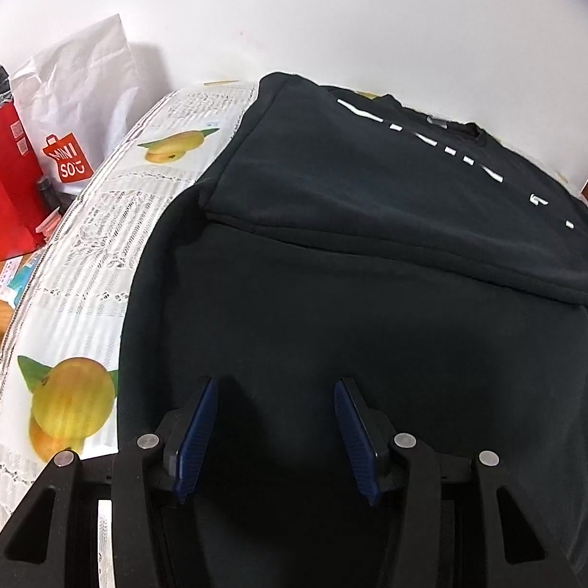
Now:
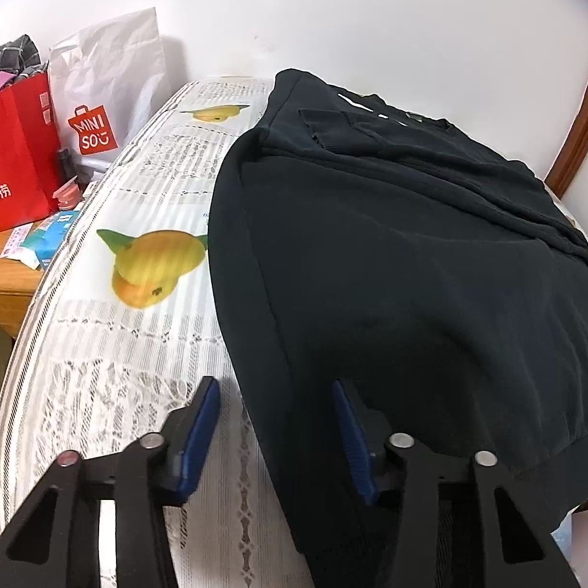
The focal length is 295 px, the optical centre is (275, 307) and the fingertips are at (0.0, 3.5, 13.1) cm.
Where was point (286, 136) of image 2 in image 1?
[236, 196]
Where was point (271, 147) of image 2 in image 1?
[216, 212]
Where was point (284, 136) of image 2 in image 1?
[234, 196]
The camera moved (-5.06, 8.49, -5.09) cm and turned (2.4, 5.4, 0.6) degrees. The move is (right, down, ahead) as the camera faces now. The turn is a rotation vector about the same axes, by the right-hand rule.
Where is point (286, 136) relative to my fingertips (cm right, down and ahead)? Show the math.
Match in image 1: (236, 196)
Lens distortion: large, but it has little effect on this depth
With the camera's turn undone = (236, 196) rotated by (-2.4, -5.4, -0.6) degrees = (207, 209)
Disparity in x = 207 - 286 = -79 px
Pixels from centre = 207 - 275 = -68 px
Depth = (focal length * move right - pixels from centre * move ahead) / disparity = (295 * (-5.06) - (-68) * (-5.09)) / (-79) = (-1492.7 - 346.12) / (-79) = -1838.82 / (-79) = 23.3 cm
Right of the camera ~ 1.0 cm
Down from the camera ~ -15.3 cm
Offset = (right, down, depth) - fingertips = (1.0, -15.3, 23.3) - (0.0, 3.5, 13.1) = (1.0, -18.8, 10.2) cm
Between the fingers? no
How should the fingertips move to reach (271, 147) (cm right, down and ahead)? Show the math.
Match in image 1: (216, 212)
Lens distortion: large, but it has little effect on this depth
With the camera's turn undone = (216, 212) rotated by (-2.4, -5.4, -0.6) degrees = (186, 224)
Disparity in x = 186 - 271 = -85 px
Pixels from centre = 186 - 275 = -89 px
Depth = (focal length * move right - pixels from centre * move ahead) / disparity = (295 * (-5.06) - (-89) * (-5.09)) / (-85) = (-1492.7 - 453.01) / (-85) = -1945.71 / (-85) = 22.9 cm
Right of the camera ~ -0.3 cm
Down from the camera ~ -13.9 cm
Offset = (right, down, depth) - fingertips = (-0.3, -13.9, 22.9) - (0.0, 3.5, 13.1) = (-0.3, -17.4, 9.8) cm
Between the fingers? no
